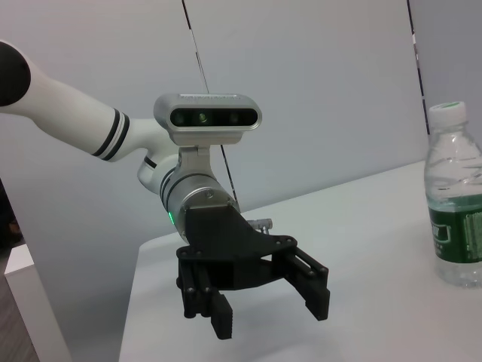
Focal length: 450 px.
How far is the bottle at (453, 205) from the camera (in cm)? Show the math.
Physical span: about 17.8 cm
Endpoints: (453, 102), (453, 284)
Apparent span = 284 - 102 = 182 px
Depth = focal length * physical span / apparent span = 450 * 17.8 / 182 = 44.0 cm
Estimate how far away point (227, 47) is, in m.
0.820
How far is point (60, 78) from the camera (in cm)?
79.4
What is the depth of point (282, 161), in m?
0.881
